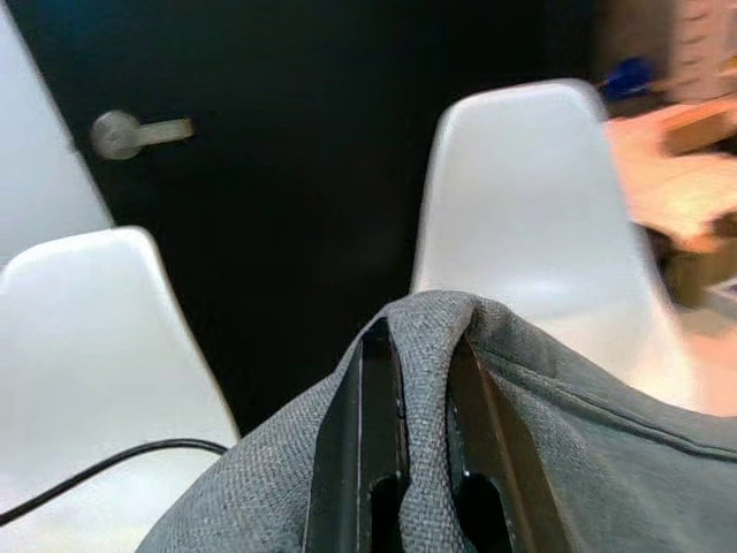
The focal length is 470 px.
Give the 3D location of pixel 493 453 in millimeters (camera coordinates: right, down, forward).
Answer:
(18, 27, 68)

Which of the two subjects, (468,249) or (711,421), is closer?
(711,421)

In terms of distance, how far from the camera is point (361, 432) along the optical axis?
7.3 cm

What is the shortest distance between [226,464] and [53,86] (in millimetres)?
760

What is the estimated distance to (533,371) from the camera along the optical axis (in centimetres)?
12.1

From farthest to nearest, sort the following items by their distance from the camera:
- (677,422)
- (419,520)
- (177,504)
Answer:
(677,422) → (177,504) → (419,520)

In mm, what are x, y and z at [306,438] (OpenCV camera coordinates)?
(-12, 33, 92)

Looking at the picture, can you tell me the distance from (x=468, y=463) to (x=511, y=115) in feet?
2.76

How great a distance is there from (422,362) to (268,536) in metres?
0.04

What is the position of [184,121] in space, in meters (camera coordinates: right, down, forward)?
(-0.286, -0.232, 0.732)

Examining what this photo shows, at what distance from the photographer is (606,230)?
2.690 ft

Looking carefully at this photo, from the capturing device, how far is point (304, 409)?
0.10 metres

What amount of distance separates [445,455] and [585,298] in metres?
0.83

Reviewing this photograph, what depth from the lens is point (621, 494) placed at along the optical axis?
109 millimetres

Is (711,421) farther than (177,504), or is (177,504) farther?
(711,421)

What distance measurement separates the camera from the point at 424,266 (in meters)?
0.90

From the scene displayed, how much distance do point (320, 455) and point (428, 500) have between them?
17 mm

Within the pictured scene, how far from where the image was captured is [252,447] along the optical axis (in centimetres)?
9.7

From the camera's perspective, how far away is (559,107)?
805 millimetres

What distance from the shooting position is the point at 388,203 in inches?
35.04

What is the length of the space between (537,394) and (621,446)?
0.03 meters

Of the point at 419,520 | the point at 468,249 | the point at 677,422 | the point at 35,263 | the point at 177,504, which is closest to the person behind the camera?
the point at 419,520

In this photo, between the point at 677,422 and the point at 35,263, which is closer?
the point at 677,422
